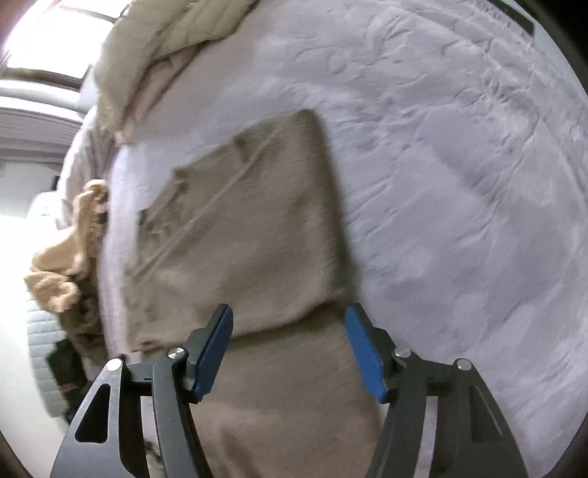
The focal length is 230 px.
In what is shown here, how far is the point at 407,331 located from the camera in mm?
114

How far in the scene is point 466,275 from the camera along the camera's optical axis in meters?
0.096

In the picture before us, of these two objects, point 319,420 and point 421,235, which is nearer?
point 421,235

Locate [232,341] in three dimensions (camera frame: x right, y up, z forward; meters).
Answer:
(-0.052, -0.086, 0.193)

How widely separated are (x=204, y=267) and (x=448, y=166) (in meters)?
0.232

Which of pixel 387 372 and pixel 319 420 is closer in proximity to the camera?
pixel 387 372

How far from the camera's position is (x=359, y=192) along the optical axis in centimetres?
13.8

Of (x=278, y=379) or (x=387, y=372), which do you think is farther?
(x=278, y=379)

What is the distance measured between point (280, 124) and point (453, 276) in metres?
0.178

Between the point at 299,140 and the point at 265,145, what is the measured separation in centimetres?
3.6

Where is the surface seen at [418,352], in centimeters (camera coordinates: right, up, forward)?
(7.7, -6.1, 10.7)

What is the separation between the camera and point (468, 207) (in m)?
0.097

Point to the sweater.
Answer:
(250,227)

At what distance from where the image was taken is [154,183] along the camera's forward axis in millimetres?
302

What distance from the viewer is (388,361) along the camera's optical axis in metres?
0.069

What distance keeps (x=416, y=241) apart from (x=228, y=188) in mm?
174

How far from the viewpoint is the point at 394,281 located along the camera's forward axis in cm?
12.2

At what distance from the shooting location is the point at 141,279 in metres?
0.316
